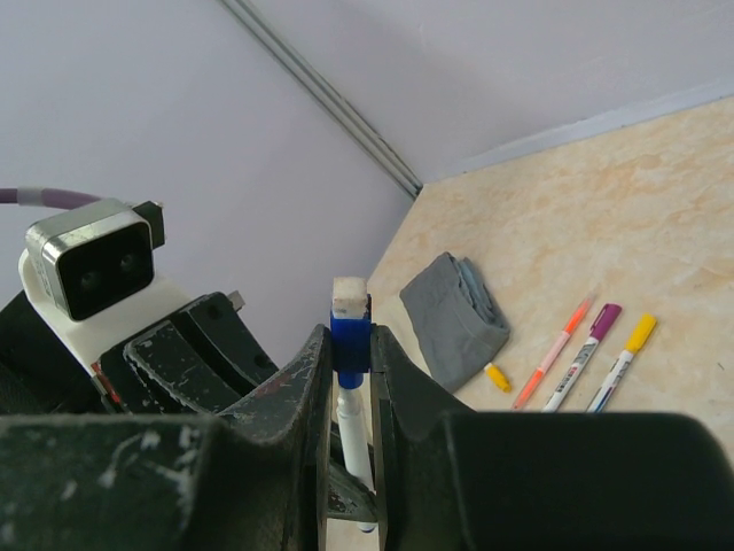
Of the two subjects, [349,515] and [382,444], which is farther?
[349,515]

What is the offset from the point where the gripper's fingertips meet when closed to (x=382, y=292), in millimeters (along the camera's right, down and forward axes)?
(31, 3, 651)

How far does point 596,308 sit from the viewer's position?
1.515ft

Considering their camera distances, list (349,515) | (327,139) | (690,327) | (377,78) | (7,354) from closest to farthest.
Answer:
(349,515) < (7,354) < (690,327) < (377,78) < (327,139)

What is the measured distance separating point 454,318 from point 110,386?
42.3 centimetres

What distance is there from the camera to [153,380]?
0.183 meters

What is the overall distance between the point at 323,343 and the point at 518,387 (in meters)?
0.395

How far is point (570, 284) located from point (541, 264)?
5.8 cm

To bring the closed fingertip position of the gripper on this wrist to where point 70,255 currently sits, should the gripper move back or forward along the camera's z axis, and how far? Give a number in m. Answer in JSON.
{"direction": "forward", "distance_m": 0.025}

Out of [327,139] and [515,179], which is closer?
[515,179]

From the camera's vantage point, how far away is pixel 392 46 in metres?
0.730

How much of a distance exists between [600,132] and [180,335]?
0.647 m

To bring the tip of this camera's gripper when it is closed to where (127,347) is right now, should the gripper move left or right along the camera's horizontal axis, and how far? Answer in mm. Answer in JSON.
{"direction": "left", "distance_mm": 95}

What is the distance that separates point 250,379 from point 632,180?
20.60 inches

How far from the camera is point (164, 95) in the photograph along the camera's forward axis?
73.7cm

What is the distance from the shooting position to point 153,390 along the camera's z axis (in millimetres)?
189

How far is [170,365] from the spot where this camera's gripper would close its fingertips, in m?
0.089

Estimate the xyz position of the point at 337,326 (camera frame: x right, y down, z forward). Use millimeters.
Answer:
(-8, 14, 130)

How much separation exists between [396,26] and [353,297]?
2.280ft

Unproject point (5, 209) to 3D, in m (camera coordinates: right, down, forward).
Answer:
(-0.506, -0.098, 0.622)

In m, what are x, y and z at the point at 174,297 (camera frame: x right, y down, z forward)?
(-0.096, 0.009, 0.223)

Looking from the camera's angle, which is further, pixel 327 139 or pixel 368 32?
pixel 327 139

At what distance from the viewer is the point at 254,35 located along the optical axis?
0.816 metres

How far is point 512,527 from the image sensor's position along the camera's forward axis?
0.098ft

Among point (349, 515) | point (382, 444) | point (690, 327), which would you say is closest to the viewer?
point (382, 444)

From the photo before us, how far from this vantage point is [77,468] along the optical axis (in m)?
0.032

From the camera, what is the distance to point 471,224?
2.381 ft
